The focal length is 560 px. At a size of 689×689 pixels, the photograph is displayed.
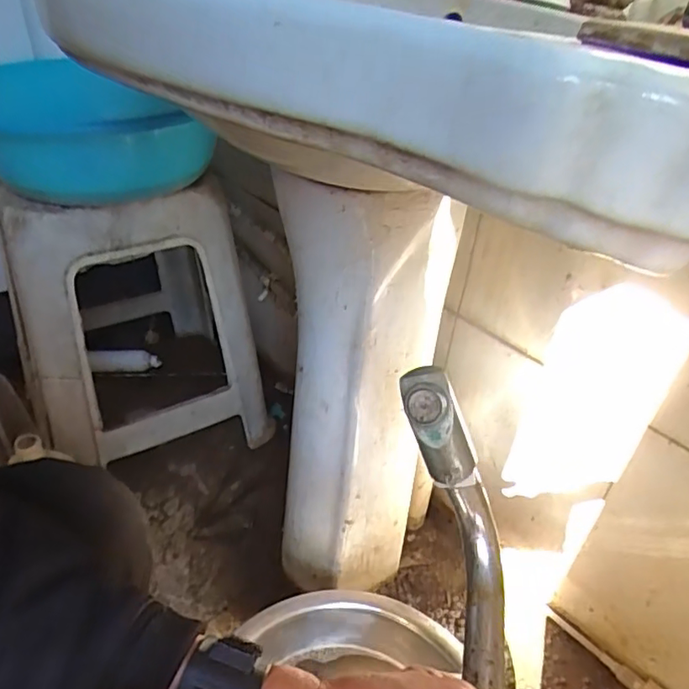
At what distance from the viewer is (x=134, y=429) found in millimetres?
845

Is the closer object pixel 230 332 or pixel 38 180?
pixel 38 180

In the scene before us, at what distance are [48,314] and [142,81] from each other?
1.829 feet

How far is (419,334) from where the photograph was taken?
1.817ft

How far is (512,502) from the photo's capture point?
2.580ft

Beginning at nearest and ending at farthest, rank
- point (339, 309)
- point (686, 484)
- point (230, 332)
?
1. point (339, 309)
2. point (686, 484)
3. point (230, 332)

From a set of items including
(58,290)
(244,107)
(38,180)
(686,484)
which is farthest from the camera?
(58,290)

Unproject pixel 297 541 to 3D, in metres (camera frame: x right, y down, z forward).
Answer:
(-0.061, 0.258, 0.731)

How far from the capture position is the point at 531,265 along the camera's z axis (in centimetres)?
61.6

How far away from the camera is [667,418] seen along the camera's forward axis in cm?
56.4

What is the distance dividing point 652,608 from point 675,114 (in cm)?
69.4

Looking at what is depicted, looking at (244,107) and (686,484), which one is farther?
(686,484)

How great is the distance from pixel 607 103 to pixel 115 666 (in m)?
0.29

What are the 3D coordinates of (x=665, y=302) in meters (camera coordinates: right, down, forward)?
(0.307, -0.041, 0.534)

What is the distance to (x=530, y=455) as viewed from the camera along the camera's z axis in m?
0.73

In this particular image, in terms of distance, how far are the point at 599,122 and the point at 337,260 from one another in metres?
0.28

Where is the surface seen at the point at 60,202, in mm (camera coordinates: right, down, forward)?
(-340, -170, 669)

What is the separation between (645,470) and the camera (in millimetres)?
603

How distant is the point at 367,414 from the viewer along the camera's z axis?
567 mm

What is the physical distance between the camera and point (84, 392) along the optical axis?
30.85 inches

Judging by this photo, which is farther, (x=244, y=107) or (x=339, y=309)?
(x=339, y=309)

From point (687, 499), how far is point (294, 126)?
0.56 metres

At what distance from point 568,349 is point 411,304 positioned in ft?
0.74
